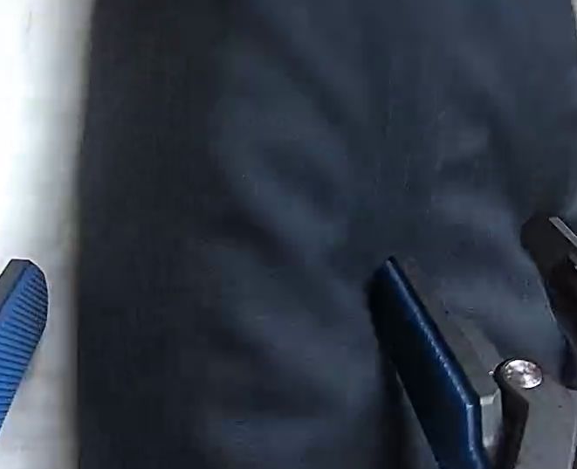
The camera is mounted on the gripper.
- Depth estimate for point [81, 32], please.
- 0.111 m from the camera.
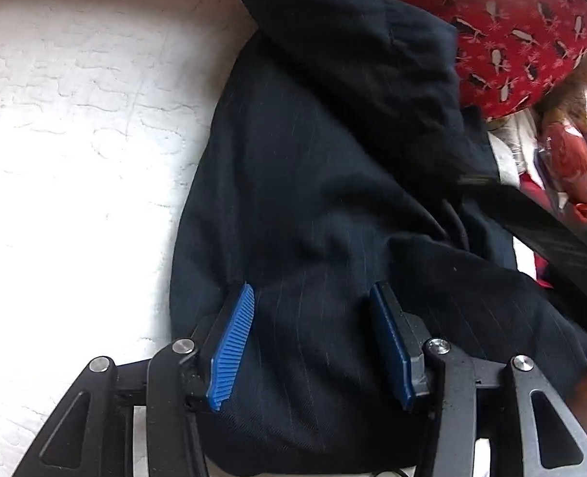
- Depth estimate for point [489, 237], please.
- 0.140 m from the camera.
